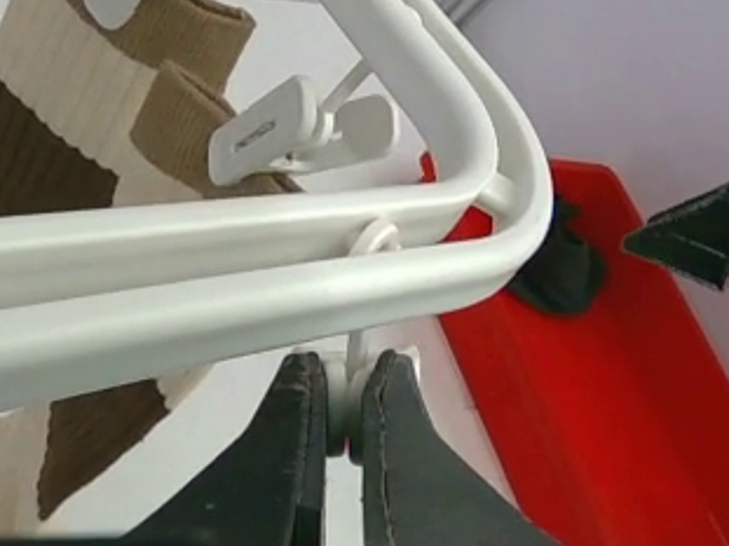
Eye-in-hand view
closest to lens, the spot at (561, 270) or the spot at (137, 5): The spot at (137, 5)
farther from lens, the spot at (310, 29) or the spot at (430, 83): The spot at (310, 29)
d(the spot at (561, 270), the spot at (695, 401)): 19 centimeters
